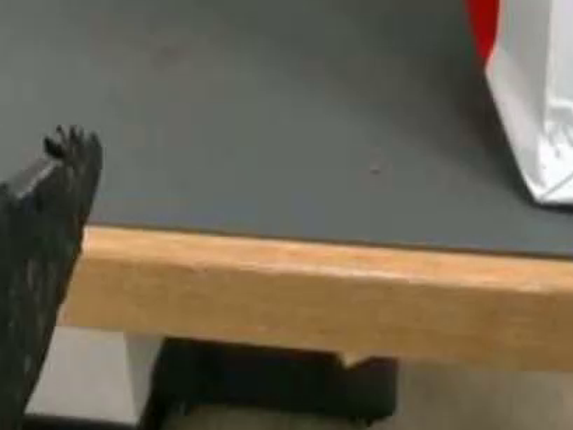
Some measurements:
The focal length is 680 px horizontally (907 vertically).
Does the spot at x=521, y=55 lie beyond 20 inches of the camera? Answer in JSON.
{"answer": false}
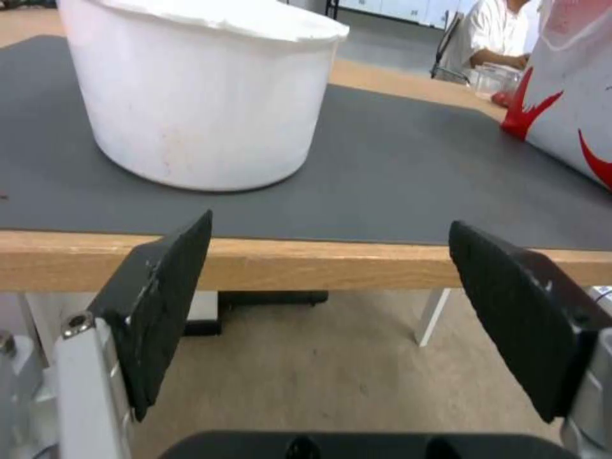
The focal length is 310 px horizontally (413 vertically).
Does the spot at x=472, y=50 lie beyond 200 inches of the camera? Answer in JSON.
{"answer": false}
